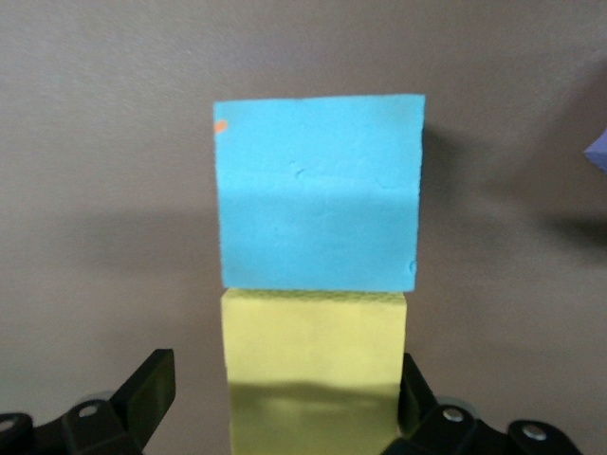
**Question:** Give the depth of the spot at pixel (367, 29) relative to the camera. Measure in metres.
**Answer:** Looks like 0.155 metres.

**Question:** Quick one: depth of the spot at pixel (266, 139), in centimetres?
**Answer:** Its depth is about 10.4 centimetres.

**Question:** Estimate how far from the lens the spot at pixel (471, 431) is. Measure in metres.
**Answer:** The camera is 0.098 metres from the spot at pixel (471, 431).

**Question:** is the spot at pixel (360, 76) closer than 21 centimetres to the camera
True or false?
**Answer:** true

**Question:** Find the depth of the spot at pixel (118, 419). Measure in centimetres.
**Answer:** The depth is 10.1 centimetres.

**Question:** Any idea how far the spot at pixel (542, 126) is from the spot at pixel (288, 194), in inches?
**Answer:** Roughly 4.8 inches.

